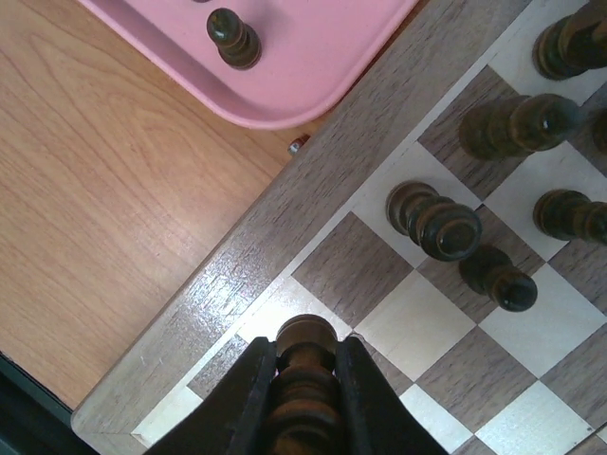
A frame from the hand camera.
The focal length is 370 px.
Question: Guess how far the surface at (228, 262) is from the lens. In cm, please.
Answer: 13.2 centimeters

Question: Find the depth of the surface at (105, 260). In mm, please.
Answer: 162 millimeters

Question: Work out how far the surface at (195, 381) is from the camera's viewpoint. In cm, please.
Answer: 14.1 centimeters

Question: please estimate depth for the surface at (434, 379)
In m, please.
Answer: 0.133 meters

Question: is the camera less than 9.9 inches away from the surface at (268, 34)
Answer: Yes

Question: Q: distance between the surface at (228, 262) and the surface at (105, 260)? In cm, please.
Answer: 6.7 centimeters

